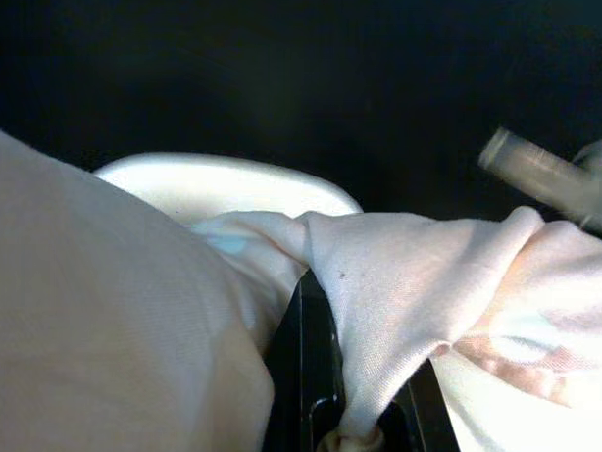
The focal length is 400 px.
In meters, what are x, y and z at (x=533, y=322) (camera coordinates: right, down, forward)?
(0.046, 0.019, 0.079)

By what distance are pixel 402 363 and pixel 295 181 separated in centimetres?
31.3

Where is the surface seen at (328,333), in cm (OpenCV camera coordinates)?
(0.5, 2.0, 7.4)

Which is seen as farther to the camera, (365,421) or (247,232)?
(247,232)

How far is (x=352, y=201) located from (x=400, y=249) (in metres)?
0.301

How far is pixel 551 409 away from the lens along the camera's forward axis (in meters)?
0.088

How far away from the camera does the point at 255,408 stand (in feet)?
0.217

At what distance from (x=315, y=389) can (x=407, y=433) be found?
0.016 metres

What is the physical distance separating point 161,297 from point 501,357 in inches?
2.85

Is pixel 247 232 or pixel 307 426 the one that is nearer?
pixel 307 426

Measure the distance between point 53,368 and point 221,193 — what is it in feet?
0.946

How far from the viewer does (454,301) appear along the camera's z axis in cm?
7.0

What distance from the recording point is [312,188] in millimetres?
376

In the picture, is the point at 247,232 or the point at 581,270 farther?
the point at 247,232

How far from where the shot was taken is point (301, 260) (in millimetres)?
109

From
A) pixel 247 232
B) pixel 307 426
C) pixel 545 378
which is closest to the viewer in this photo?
pixel 307 426

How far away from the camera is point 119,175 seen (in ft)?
1.081

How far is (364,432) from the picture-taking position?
2.56 inches

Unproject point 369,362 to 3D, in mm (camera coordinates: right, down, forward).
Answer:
(12, 23, 68)

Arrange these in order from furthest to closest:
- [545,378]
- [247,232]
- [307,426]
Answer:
[247,232] → [545,378] → [307,426]

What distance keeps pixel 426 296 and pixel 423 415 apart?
0.065 ft

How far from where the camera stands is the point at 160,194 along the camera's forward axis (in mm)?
340

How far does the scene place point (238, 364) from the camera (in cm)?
7.0
